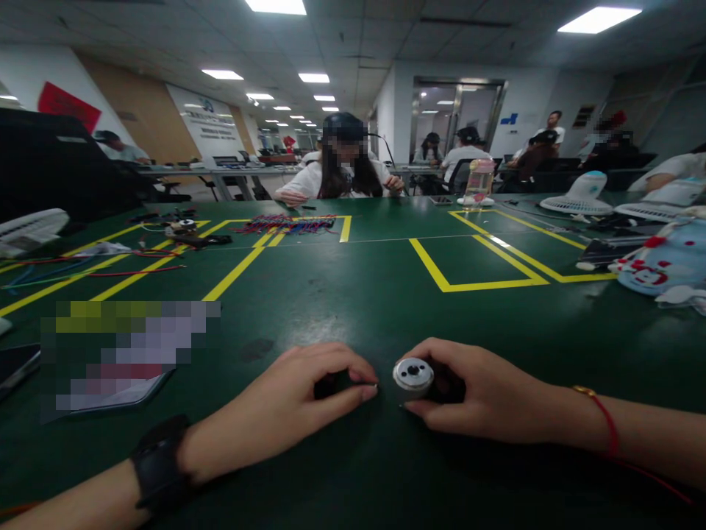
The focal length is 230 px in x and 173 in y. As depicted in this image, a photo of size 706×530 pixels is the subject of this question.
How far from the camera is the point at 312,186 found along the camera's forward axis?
3.876 feet

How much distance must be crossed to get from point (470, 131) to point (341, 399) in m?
2.992

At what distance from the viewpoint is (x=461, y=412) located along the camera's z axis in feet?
0.514

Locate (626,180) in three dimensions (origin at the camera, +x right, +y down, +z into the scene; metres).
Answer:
(1.987, -0.819, 1.338)

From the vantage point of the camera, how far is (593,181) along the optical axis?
0.641 meters

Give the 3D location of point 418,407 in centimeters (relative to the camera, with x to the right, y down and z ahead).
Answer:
(5.2, 15.0, 17.5)

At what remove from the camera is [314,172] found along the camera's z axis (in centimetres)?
116.6

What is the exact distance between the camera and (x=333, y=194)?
3.784 ft

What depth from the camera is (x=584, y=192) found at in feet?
2.170

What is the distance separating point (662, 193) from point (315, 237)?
1065mm

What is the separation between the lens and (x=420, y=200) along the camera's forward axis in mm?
978

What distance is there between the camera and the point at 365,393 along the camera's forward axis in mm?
199

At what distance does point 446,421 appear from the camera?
0.517 feet

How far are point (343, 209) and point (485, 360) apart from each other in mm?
1126

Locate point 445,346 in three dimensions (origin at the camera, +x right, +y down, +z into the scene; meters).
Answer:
(0.079, 0.092, 0.184)
